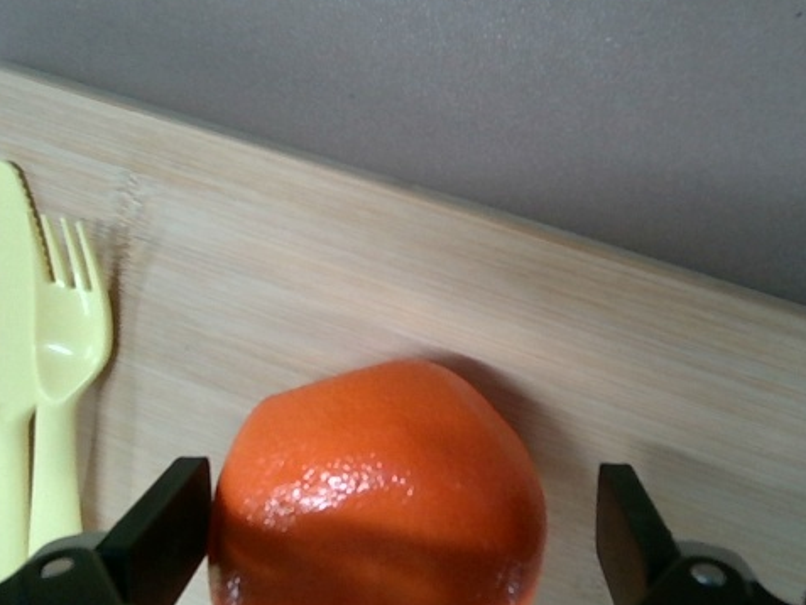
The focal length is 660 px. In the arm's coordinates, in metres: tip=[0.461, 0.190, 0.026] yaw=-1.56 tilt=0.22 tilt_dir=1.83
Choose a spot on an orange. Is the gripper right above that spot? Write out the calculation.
Orange: at (379, 514)
Spot straight below the gripper: (405, 500)
Error right in the image: about 0.005 m (measured in the arm's xy plane; from this camera angle, the point appears left of the landing spot)
Error up in the image: about 0.016 m (measured in the arm's xy plane; from this camera angle, the point appears below the landing spot)
Image right, in the arm's axes = (cos(yaw), sin(yaw)) = (cos(-1.56), sin(-1.56)) = (0.011, -1.000)
Image up, in the arm's axes = (-sin(yaw), cos(yaw)) = (1.000, 0.011)
Move = error right * image right + error up * image up = 0.005 * (0.011, -1.000) + 0.016 * (1.000, 0.011) = (0.016, -0.005) m
New position = tip + move = (0.461, 0.190) + (0.016, -0.005) = (0.477, 0.185) m
Length of the move = sqrt(0.016^2 + (-0.005)^2) = 0.017 m
Lined up (within 0.02 m)? 0.017 < 0.02, so yes
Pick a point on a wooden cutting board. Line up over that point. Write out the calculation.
Wooden cutting board: at (803, 440)
Spot straight below the gripper: (405, 500)
Error right in the image: about 0.097 m
Error up in the image: about 0.014 m
Image right, in the arm's axes = (cos(yaw), sin(yaw)) = (cos(-1.56), sin(-1.56)) = (0.011, -1.000)
Image up, in the arm's axes = (-sin(yaw), cos(yaw)) = (1.000, 0.011)
Move = error right * image right + error up * image up = 0.097 * (0.011, -1.000) + 0.014 * (1.000, 0.011) = (0.015, -0.097) m
New position = tip + move = (0.461, 0.190) + (0.015, -0.097) = (0.476, 0.093) m
Length of the move = sqrt(0.015^2 + (-0.097)^2) = 0.098 m
Lined up to begin with (within 0.02 m)? 0.098 >= 0.02, so no
